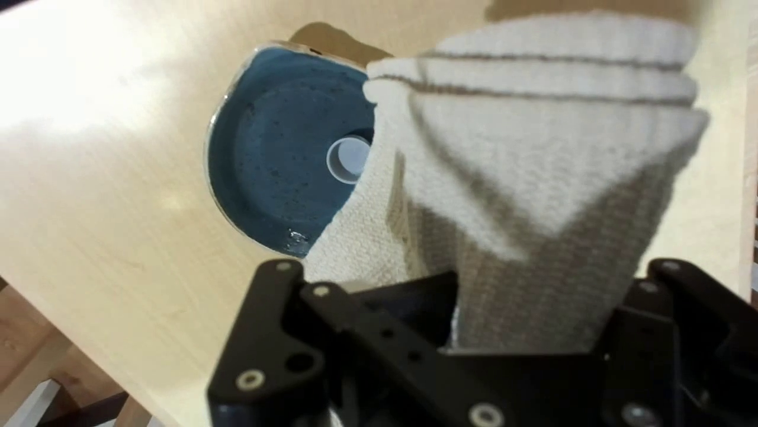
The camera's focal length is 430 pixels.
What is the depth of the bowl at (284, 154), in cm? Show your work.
Real size ~ 17.2 cm
Opposite edges: (240, 229), (335, 60)
Apparent size = sqrt((335 - 240)**2 + (229 - 60)**2) = 194 px
Distance = focal length * real size / apparent size = 430 * 17.2 / 194 = 38.1 cm
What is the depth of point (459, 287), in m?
0.13
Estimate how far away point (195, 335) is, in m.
0.48
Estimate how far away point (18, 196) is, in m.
0.39
